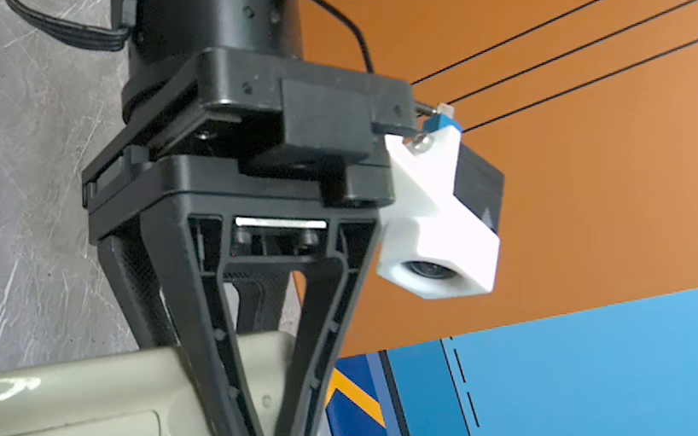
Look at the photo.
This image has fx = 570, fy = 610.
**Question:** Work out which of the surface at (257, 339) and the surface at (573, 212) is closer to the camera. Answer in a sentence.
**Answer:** Between the surface at (257, 339) and the surface at (573, 212), the one that comes first in depth is the surface at (257, 339).

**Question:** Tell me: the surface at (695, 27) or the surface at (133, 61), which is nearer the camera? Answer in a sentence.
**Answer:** Of the surface at (695, 27) and the surface at (133, 61), the camera is closer to the surface at (133, 61).

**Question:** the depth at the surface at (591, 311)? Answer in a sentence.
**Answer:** The camera's distance to the surface at (591, 311) comes out to 26.6 inches.

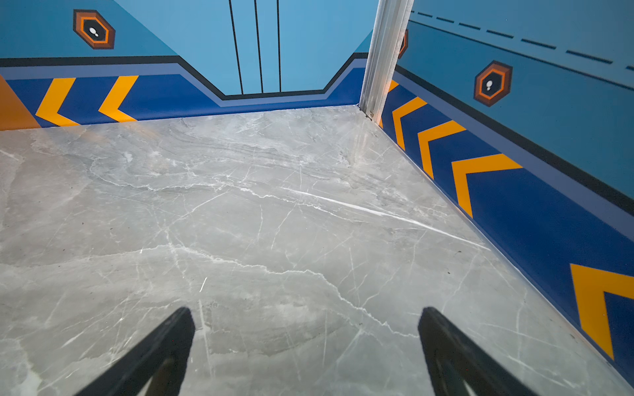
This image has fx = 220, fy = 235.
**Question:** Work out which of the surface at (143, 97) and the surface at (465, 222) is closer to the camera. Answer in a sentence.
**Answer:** Between the surface at (143, 97) and the surface at (465, 222), the one that comes first in depth is the surface at (465, 222).

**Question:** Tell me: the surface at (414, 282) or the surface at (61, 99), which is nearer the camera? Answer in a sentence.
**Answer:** Of the surface at (414, 282) and the surface at (61, 99), the camera is closer to the surface at (414, 282).

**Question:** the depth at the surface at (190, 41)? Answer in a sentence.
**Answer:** The camera's distance to the surface at (190, 41) comes out to 13.8 inches.

